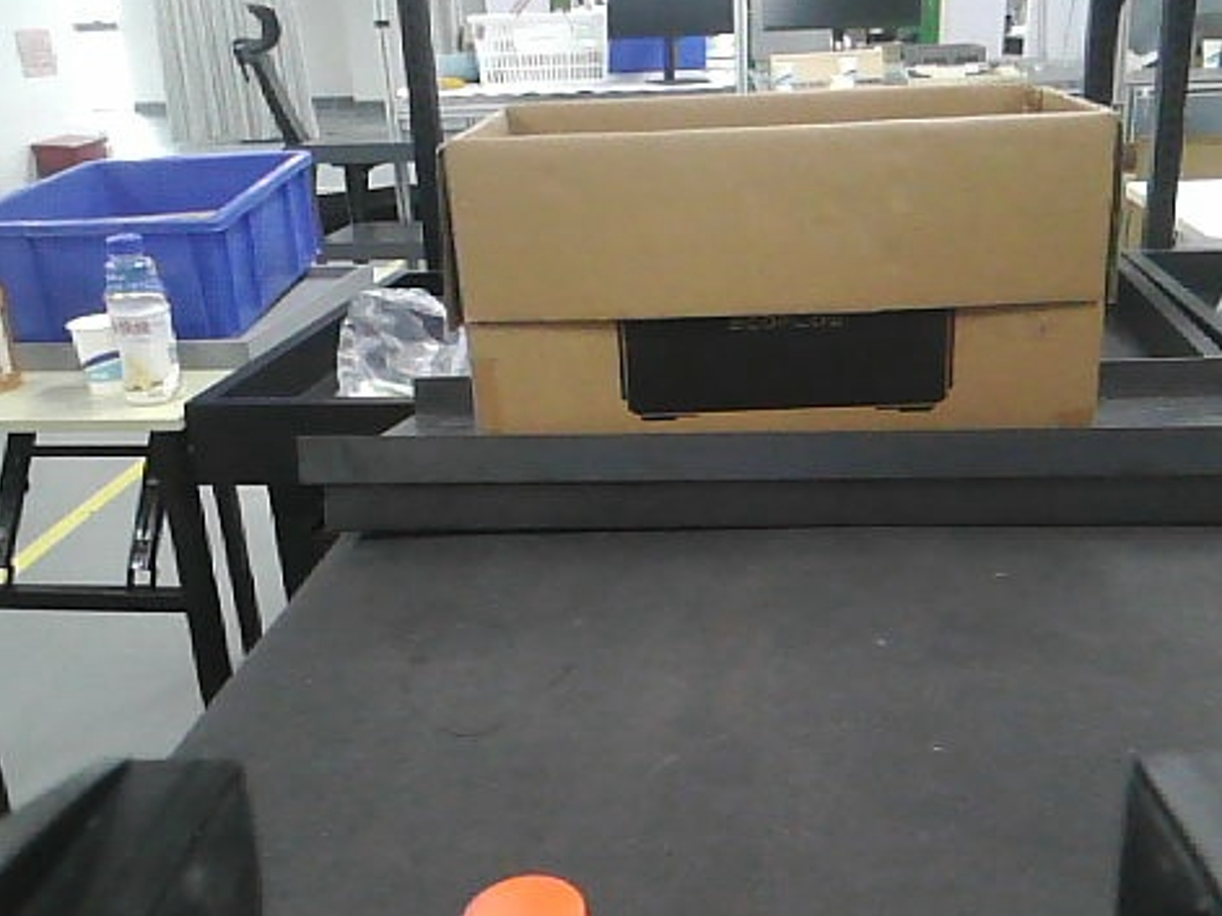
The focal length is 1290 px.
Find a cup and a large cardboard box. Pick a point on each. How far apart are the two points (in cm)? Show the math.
Cup: at (92, 330), depth ≈ 146.6 cm
Large cardboard box: at (870, 258), depth ≈ 89.9 cm
Offset across the image ≈ 79.7 cm
Depth offset = 146.6 − 89.9 = 56.7 cm
Distance = √(offset across the image² + depth offset²) = √(79.7² + 56.7²) = 97.8 cm
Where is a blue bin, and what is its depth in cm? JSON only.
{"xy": [224, 219], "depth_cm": 153.8}
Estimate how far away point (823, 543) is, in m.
0.930
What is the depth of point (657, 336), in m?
0.931
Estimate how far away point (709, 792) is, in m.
0.661
